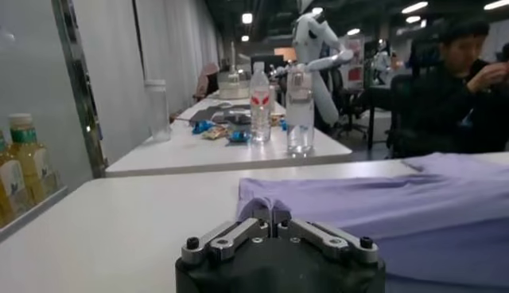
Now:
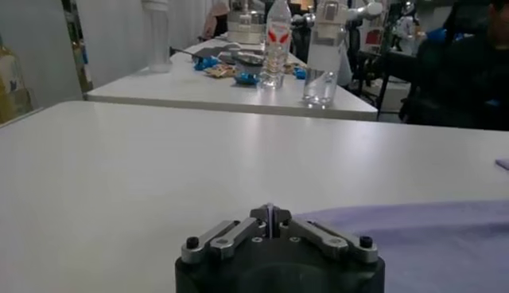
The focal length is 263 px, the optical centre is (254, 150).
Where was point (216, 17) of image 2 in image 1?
[207, 76]
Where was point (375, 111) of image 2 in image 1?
[350, 151]
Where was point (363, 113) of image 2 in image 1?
[340, 156]
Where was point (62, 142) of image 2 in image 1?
[94, 217]
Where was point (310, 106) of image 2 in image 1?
[294, 156]
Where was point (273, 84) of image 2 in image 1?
[261, 139]
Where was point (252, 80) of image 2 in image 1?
[243, 138]
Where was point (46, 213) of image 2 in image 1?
[95, 274]
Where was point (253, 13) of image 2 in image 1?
[240, 72]
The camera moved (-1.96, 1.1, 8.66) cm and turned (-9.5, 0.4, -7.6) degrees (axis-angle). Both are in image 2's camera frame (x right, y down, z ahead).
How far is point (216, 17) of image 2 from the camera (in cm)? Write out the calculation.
Same point in image 1: (207, 76)
Lens distortion: small
Corrected for the turn = (207, 76) rotated by (9.5, -0.4, 7.6) degrees = (216, 20)
Shift in y = 20 - 17 = 3 px, too small to triangulate
Estimated depth ≈ 451.1 cm
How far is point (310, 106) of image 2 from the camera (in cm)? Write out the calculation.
Same point in image 1: (294, 156)
Lens distortion: small
Corrected for the turn = (294, 156) rotated by (9.5, -0.4, 7.6) degrees = (294, 117)
Shift in x = 294 - 310 = -16 px
Pixels from centre = 294 - 254 = 40 px
Depth = (focal length · move right - pixels from centre · move ahead) / shift = (263 · (-1.96) - 40 · 8.66) / (-16) = (-515.48 - 346.4) / (-16) = -861.88 / (-16) = 53.9 cm
